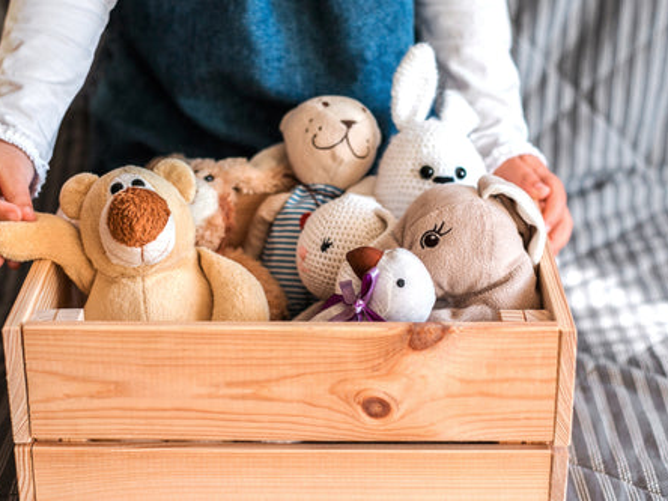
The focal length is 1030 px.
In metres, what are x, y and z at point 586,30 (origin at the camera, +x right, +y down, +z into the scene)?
(0.31, -0.27, 1.30)

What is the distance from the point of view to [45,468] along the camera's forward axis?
714 mm

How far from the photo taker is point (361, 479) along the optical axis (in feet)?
2.36

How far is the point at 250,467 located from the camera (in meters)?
0.72

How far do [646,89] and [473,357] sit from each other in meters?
0.76

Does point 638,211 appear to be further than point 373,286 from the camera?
Yes

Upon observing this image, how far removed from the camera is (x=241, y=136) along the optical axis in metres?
1.04

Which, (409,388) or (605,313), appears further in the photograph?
(605,313)

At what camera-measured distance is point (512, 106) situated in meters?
1.07

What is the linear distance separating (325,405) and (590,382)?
1.47ft

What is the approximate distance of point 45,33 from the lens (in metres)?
0.96

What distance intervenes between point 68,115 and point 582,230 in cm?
68

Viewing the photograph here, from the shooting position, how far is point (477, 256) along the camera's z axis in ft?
2.45

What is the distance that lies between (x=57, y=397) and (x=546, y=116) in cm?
83

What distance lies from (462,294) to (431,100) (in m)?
0.23

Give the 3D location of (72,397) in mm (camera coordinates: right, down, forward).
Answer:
(-176, 99, 687)

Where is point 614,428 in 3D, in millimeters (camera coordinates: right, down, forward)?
(263, 166, 979)

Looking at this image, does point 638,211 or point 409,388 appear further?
point 638,211

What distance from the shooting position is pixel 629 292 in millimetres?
1206

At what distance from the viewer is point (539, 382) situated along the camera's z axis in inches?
26.7

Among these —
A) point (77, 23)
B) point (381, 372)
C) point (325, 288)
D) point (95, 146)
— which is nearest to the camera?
point (381, 372)

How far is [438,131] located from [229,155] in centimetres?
27

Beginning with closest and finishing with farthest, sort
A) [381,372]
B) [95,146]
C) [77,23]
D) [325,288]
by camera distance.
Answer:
1. [381,372]
2. [325,288]
3. [77,23]
4. [95,146]
